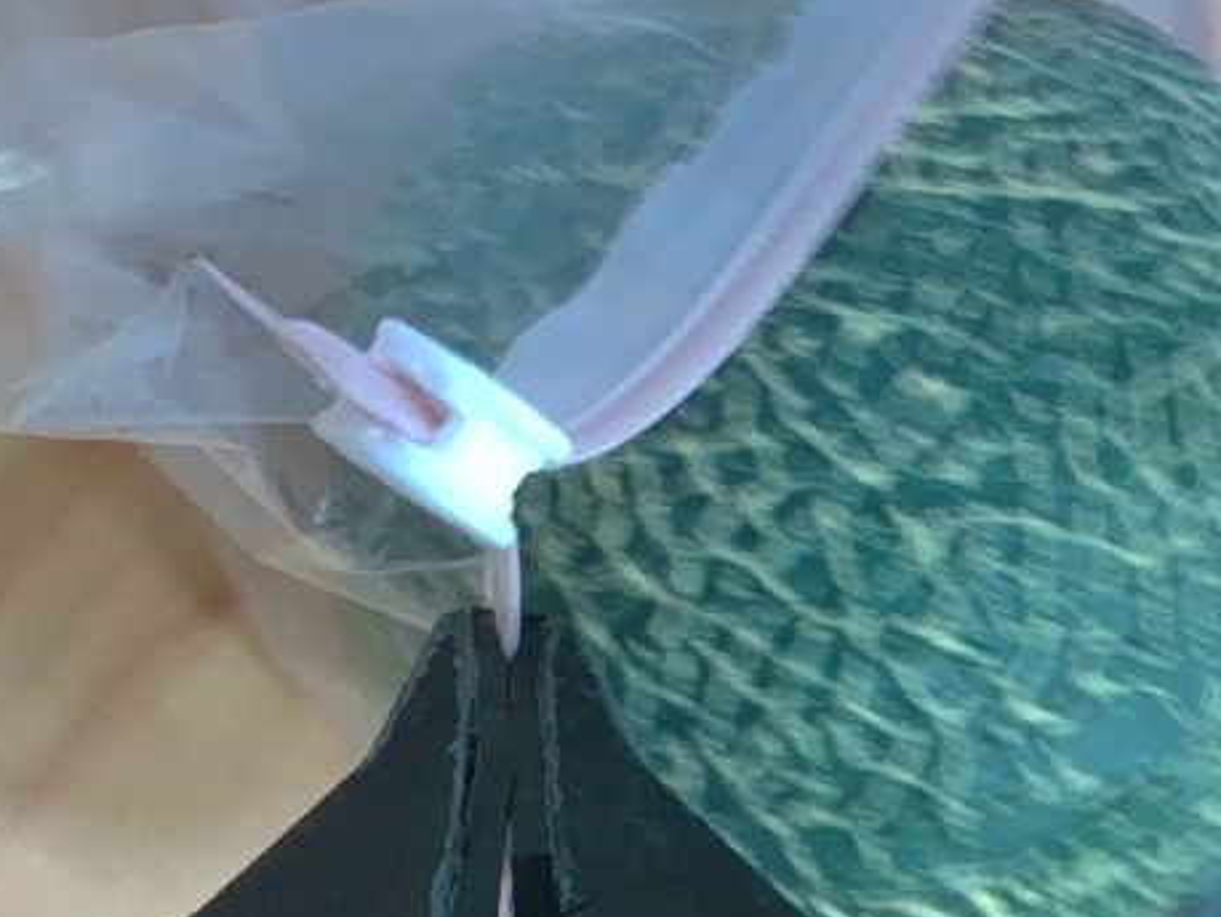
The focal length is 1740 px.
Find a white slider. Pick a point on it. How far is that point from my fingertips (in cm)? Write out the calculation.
Where the fingertips would meet: at (511, 659), depth: about 14.9 cm
White slider: at (489, 443), depth: about 13.3 cm
Forward = object depth - fingertip depth = 13.3 - 14.9 = -1.6 cm
Right of the fingertips: about -0.2 cm
Down from the fingertips: about -1.8 cm
Straight-line distance = sqrt(forward^2 + right^2 + down^2) = sqrt((-1.6)^2 + (-0.2)^2 + (-1.8)^2) = 2.4 cm
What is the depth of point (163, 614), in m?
0.239
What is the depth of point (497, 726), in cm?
11.3
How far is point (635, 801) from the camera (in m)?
0.099
